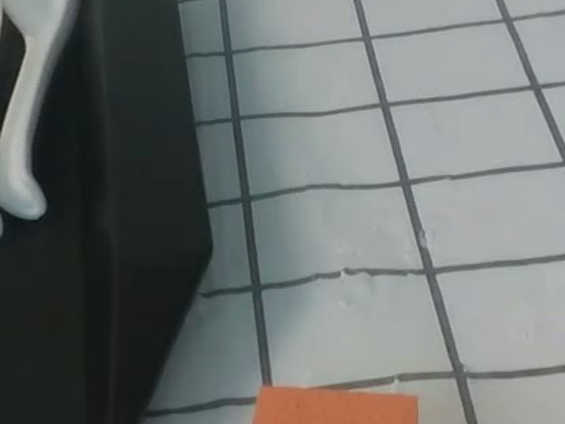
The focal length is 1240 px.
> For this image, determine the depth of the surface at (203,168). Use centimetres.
Roughly 35.1 centimetres from the viewpoint.
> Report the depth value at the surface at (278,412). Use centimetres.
Its depth is about 24.0 centimetres.
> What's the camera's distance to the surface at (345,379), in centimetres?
29.0 centimetres from the camera.
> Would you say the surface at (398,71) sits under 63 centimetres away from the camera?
yes
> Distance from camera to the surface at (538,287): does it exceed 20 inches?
no
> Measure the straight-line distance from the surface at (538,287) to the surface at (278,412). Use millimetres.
Roughly 96 millimetres in a straight line.
